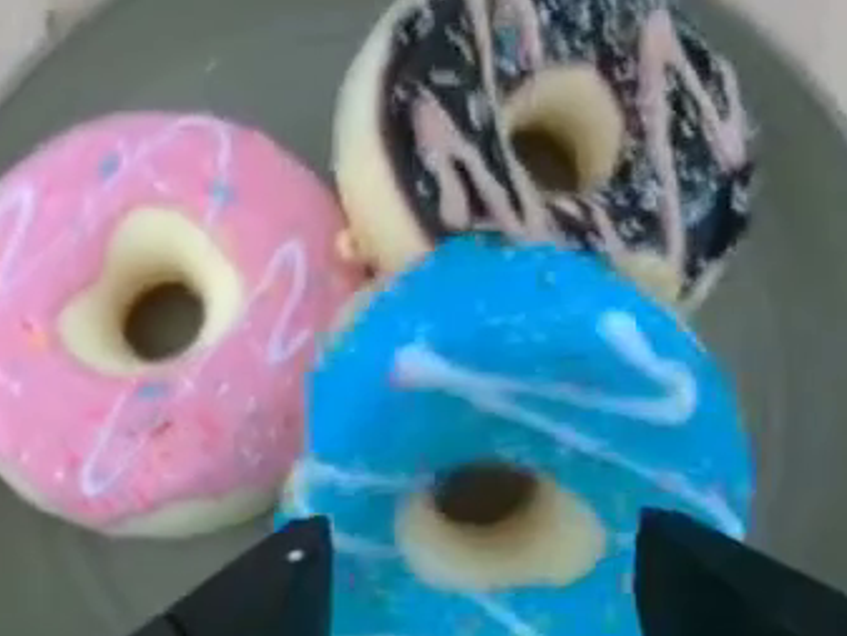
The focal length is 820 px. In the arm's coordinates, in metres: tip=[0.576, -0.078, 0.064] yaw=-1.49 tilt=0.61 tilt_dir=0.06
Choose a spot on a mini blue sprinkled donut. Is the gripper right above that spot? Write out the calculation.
Mini blue sprinkled donut: pixel (508, 378)
Going straight down, the gripper lands at: (466, 542)
Error right in the picture ≈ 0.005 m
Error up in the picture ≈ 0.021 m
Picture right, in the arm's axes = (cos(yaw), sin(yaw)) = (cos(-1.49), sin(-1.49)) = (0.081, -0.997)
Picture up, in the arm's axes = (-sin(yaw), cos(yaw)) = (0.997, 0.081)
Move = error right · picture right + error up · picture up = 0.005 · (0.081, -0.997) + 0.021 · (0.997, 0.081) = (0.021, -0.003) m
Target = tip + move = (0.576, -0.078) + (0.021, -0.003) = (0.597, -0.081) m
Length of the move = √(0.021² + (-0.003)²) = 0.021 m
Lined up (within 0.02 m)? 0.021 ≥ 0.02, so no
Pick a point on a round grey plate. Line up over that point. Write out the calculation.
Round grey plate: pixel (224, 38)
Going straight down, the gripper lands at: (466, 542)
Error right in the picture ≈ -0.050 m
Error up in the picture ≈ 0.112 m
Picture right, in the arm's axes = (cos(yaw), sin(yaw)) = (cos(-1.49), sin(-1.49)) = (0.081, -0.997)
Picture up, in the arm's axes = (-sin(yaw), cos(yaw)) = (0.997, 0.081)
Move = error right · picture right + error up · picture up = -0.050 · (0.081, -0.997) + 0.112 · (0.997, 0.081) = (0.108, 0.059) m
Target = tip + move = (0.576, -0.078) + (0.108, 0.059) = (0.684, -0.019) m
Length of the move = √(0.108² + 0.059²) = 0.123 m
Lined up before the move (within 0.02 m)? 0.123 ≥ 0.02, so no
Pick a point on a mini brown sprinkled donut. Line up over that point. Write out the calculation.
Mini brown sprinkled donut: pixel (541, 121)
Going straight down, the gripper lands at: (466, 542)
Error right in the picture ≈ 0.015 m
Error up in the picture ≈ 0.077 m
Picture right, in the arm's axes = (cos(yaw), sin(yaw)) = (cos(-1.49), sin(-1.49)) = (0.081, -0.997)
Picture up, in the arm's axes = (-sin(yaw), cos(yaw)) = (0.997, 0.081)
Move = error right · picture right + error up · picture up = 0.015 · (0.081, -0.997) + 0.077 · (0.997, 0.081) = (0.078, -0.009) m
Target = tip + move = (0.576, -0.078) + (0.078, -0.009) = (0.654, -0.087) m
Length of the move = √(0.078² + (-0.009)²) = 0.079 m
Lined up before the move (within 0.02 m)? 0.079 ≥ 0.02, so no
